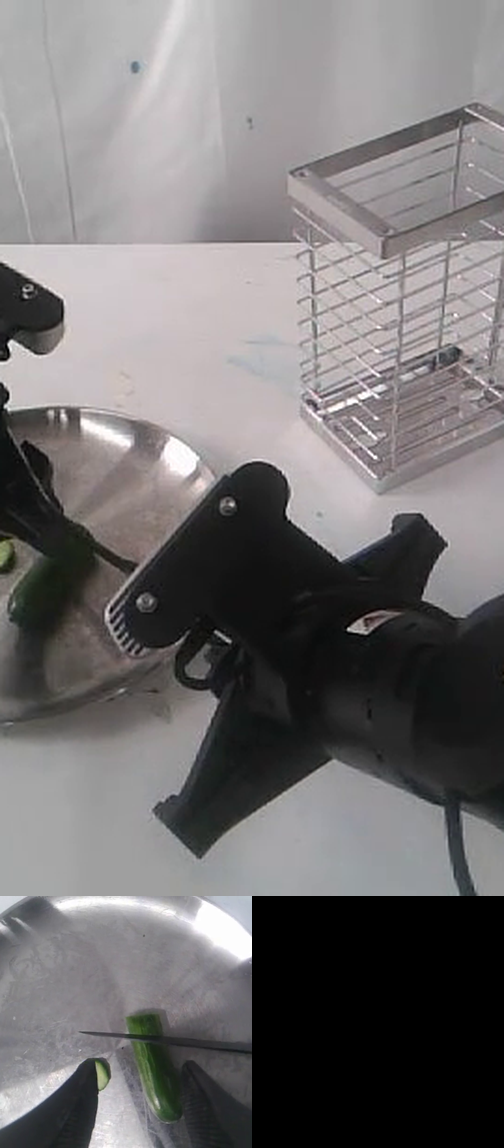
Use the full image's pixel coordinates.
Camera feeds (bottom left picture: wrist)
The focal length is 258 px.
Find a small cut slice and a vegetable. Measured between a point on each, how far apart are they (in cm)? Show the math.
Small cut slice: pixel (103, 1074), depth ≈ 18.6 cm
Vegetable: pixel (153, 1070), depth ≈ 17.6 cm
Offset in the image plane ≈ 3.6 cm
Depth offset = 18.6 - 17.6 = 1.0 cm
Straight-line distance = √(offset in the image plane² + depth offset²) = √(3.6² + 1.0²) = 3.7 cm
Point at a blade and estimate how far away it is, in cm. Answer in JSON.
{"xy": [189, 1043], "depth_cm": 19.1}
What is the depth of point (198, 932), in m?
0.200
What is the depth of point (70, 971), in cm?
20.2
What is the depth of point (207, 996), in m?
0.195
